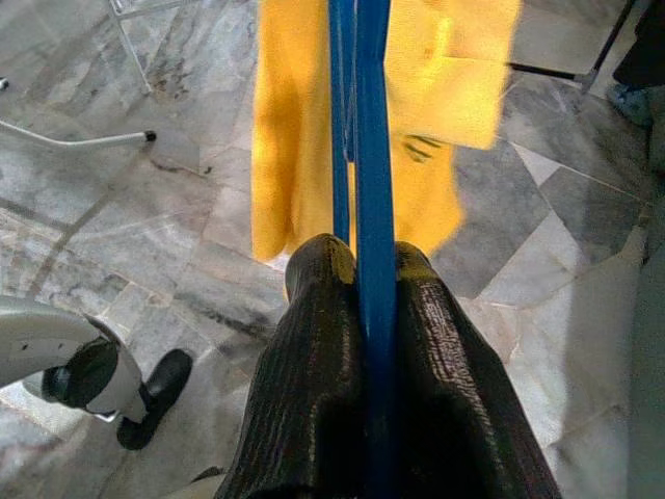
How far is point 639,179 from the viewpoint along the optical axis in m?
1.054

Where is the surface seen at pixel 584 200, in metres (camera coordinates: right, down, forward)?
(0.610, -0.111, 1.025)

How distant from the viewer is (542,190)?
3.401 feet

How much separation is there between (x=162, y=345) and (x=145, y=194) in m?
0.375

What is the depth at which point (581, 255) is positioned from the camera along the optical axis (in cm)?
95.9

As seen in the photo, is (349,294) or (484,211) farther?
(484,211)

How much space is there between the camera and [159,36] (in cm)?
126.9

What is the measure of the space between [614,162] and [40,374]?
1257 mm

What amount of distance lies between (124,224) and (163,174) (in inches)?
6.11

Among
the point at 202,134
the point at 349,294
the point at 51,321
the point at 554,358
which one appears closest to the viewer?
the point at 349,294

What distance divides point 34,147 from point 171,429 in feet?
2.633

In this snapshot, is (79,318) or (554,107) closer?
(79,318)

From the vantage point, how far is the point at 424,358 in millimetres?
60

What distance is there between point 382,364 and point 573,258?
1038mm

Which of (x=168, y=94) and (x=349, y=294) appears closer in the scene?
(x=349, y=294)

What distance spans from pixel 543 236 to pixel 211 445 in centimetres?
83.5

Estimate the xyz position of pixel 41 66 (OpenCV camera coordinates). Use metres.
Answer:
(-0.832, -0.511, 1.199)

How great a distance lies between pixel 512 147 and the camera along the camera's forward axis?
1.097m

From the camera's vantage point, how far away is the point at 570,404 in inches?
32.36

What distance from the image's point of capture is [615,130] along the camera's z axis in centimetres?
112.8

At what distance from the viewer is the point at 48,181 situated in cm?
102.5

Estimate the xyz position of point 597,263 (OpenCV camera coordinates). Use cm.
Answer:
(59.6, 4.0, 95.1)

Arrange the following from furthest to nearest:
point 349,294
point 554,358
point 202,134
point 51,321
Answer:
1. point 202,134
2. point 554,358
3. point 51,321
4. point 349,294
